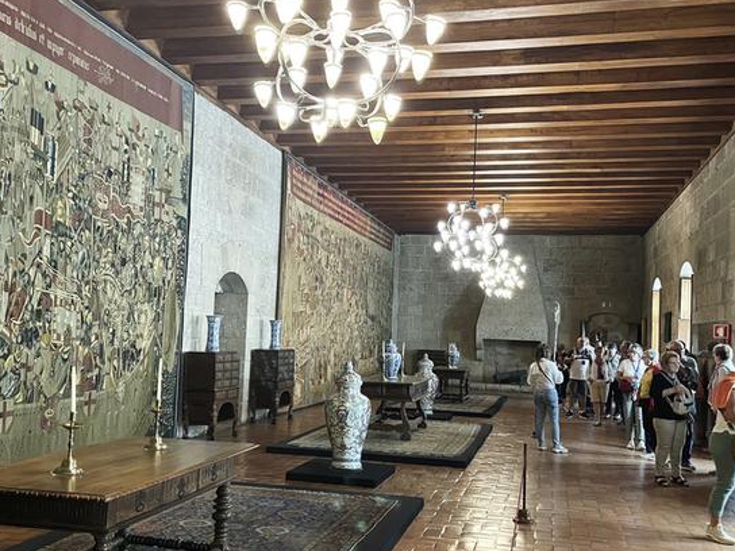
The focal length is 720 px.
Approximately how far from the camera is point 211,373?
8.16 metres

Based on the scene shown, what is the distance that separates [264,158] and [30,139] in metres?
4.98

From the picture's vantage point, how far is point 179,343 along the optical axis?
25.9 feet

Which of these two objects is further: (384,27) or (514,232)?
(514,232)

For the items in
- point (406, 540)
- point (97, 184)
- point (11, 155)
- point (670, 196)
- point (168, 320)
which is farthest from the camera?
point (670, 196)

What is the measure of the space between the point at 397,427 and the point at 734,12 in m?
5.82

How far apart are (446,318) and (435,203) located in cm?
503

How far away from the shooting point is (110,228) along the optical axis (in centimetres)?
663

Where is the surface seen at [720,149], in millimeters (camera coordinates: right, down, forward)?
(4821, -1720, 9957)

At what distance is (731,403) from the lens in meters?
4.77

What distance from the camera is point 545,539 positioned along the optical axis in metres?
4.77

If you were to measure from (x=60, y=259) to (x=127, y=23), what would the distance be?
254 cm

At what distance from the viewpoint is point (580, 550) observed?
455 cm

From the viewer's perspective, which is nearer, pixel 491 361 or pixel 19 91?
pixel 19 91

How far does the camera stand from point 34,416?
5.68 meters

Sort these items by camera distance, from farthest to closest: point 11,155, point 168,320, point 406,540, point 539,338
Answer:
point 539,338 → point 168,320 → point 11,155 → point 406,540

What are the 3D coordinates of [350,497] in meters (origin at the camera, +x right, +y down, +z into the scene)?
(-0.13, 1.73, 5.59)

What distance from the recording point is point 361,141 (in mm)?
10590

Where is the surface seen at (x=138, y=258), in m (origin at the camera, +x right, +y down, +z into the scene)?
(-2.23, -0.16, 7.08)

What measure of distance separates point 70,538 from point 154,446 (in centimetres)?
121

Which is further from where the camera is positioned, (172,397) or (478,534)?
(172,397)

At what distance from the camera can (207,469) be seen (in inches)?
144

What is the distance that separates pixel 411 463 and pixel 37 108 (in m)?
4.74
